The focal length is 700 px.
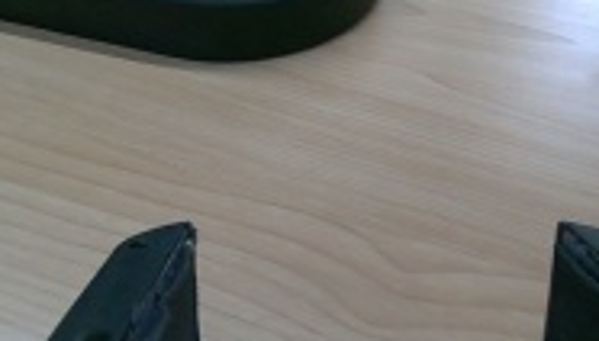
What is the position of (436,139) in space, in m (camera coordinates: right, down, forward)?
(0.056, -0.012, 0.286)

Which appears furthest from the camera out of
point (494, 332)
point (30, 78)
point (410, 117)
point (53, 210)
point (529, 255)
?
point (30, 78)

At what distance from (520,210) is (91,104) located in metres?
0.18

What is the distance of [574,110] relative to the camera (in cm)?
29.7

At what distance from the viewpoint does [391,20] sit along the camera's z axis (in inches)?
13.75

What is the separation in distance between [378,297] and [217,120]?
0.11m

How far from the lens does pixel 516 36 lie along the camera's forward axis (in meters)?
0.34

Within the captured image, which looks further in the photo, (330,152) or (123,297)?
(330,152)

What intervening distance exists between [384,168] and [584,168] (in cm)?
7.8

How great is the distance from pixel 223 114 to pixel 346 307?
0.361ft

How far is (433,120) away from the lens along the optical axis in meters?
0.29

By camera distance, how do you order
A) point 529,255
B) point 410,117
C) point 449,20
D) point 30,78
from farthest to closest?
point 449,20, point 30,78, point 410,117, point 529,255

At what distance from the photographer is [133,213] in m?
0.26

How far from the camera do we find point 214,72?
323mm

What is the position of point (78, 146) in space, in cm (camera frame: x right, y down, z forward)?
(-8.9, -0.9, 28.8)

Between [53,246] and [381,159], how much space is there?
0.13 m

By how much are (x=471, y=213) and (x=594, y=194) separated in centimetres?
4.9

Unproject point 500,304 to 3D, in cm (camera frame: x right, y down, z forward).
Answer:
(6.7, 4.4, 22.7)

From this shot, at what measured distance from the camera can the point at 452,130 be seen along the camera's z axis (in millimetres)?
290

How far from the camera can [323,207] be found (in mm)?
260

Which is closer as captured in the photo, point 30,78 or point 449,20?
point 30,78

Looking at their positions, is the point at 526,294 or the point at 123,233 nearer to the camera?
the point at 526,294

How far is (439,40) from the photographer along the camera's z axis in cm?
33.6
